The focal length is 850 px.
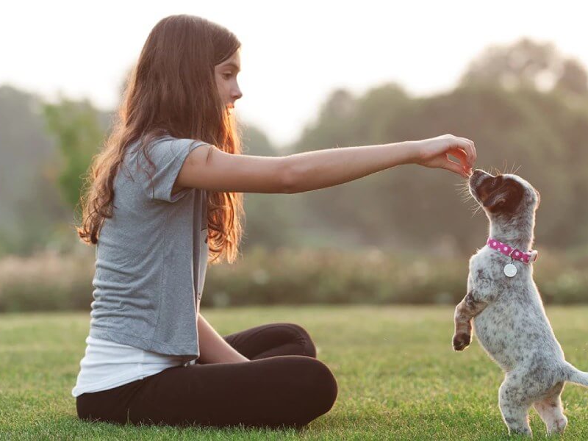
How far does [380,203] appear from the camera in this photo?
32.9m

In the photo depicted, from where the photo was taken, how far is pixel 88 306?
13.8m

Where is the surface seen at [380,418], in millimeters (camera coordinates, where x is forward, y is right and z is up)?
(3957, 402, -921)

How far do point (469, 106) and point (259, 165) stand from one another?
99.8 ft

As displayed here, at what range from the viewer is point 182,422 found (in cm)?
355

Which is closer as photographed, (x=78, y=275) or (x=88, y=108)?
(x=78, y=275)

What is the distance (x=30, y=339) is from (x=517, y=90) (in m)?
28.8

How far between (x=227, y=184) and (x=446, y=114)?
3059cm

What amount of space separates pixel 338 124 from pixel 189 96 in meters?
36.6

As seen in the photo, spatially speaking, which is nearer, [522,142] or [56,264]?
[56,264]

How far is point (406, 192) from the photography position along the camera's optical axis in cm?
3170

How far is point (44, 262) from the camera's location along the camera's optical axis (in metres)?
15.0

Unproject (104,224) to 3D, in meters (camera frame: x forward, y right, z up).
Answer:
(3.56, -0.78, -0.02)

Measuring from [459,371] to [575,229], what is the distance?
2874cm

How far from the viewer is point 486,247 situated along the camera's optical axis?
3.35m

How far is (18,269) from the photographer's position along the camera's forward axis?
14489mm

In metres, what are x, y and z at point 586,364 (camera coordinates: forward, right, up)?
(5.66, 1.96, -0.96)

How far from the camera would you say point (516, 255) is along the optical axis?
3.26 m

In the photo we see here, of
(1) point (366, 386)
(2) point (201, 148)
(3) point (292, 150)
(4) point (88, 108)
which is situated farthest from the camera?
(3) point (292, 150)

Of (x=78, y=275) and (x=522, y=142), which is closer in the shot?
(x=78, y=275)

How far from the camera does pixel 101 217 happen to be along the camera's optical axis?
354cm

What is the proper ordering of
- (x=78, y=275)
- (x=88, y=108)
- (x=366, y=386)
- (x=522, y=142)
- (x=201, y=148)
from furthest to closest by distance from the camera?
(x=522, y=142) → (x=88, y=108) → (x=78, y=275) → (x=366, y=386) → (x=201, y=148)

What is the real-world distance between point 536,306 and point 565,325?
6.01m
